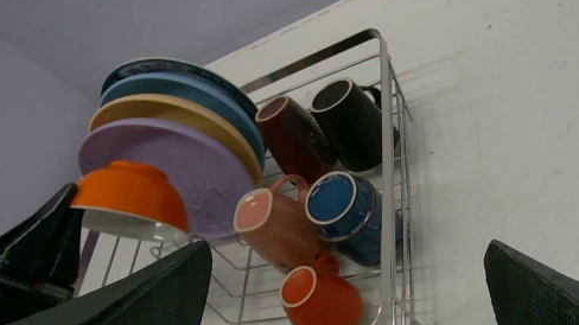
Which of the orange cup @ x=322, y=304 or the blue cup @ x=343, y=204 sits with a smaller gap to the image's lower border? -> the orange cup
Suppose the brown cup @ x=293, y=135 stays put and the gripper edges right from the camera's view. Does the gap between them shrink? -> no
